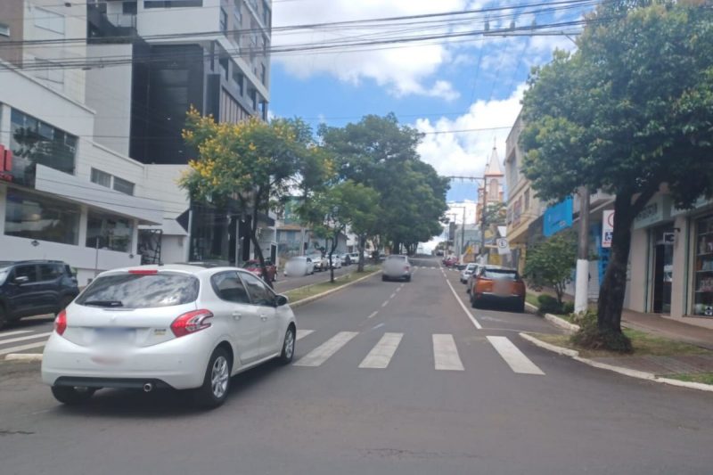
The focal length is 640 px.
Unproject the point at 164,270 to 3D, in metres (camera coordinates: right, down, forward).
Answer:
(-2.26, 0.39, 7.56)

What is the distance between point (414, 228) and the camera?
5650 cm

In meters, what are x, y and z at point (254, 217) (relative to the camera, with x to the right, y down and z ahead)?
(-3.53, -0.71, 22.27)

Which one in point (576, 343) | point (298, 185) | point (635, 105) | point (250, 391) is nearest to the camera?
point (250, 391)

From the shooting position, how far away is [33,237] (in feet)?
93.6

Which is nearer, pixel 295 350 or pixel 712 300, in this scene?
pixel 295 350

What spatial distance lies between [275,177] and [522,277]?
965 centimetres

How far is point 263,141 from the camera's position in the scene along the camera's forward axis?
2083 centimetres

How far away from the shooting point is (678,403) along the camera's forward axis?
8.34 m

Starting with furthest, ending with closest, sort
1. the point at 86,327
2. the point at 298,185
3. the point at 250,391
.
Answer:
the point at 298,185, the point at 250,391, the point at 86,327

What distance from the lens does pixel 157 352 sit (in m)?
6.72

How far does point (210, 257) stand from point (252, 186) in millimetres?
25816

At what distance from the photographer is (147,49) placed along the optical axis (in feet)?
143

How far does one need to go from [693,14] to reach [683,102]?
171 centimetres

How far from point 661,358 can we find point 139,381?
9.30 metres

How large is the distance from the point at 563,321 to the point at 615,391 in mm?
10494

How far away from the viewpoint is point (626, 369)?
10727mm

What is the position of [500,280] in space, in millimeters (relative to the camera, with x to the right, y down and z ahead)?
(5248, 1560, 23469)

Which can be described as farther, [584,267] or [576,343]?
[584,267]

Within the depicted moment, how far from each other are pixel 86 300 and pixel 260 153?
14.0m

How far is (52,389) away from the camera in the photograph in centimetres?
709

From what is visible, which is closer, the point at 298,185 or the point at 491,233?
the point at 298,185

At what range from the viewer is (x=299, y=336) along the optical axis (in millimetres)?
14078
